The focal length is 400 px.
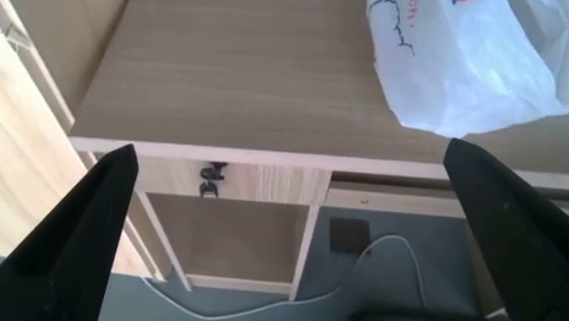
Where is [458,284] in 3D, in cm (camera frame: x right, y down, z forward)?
(45.8, 33.1, 109.8)

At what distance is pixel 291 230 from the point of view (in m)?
1.026

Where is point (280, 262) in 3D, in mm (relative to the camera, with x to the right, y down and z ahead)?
(-11, 251, 983)

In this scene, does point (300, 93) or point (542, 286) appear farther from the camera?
point (300, 93)

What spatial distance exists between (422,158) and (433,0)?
6.47 inches

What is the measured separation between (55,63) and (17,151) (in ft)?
0.608

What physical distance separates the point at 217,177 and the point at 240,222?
55.9 centimetres

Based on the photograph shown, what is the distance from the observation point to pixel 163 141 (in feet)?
1.477

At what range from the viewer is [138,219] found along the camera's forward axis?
2.550ft

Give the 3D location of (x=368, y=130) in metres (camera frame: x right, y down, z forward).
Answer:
(0.097, -0.035, 0.482)

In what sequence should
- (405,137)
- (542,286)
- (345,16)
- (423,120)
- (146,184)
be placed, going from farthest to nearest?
(345,16) → (146,184) → (405,137) → (423,120) → (542,286)

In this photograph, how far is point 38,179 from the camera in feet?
2.025

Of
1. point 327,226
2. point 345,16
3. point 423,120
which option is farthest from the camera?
point 327,226

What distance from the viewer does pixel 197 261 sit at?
3.163ft

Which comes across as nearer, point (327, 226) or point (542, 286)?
point (542, 286)

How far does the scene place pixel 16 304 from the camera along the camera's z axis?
0.071m

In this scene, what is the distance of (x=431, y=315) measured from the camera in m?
1.046

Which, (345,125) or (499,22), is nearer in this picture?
(499,22)

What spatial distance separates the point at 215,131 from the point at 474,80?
0.271 m

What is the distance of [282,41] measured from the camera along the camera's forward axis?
565 mm

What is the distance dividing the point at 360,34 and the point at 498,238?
1.708ft

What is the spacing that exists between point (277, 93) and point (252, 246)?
582 millimetres

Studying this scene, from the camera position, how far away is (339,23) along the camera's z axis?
596mm
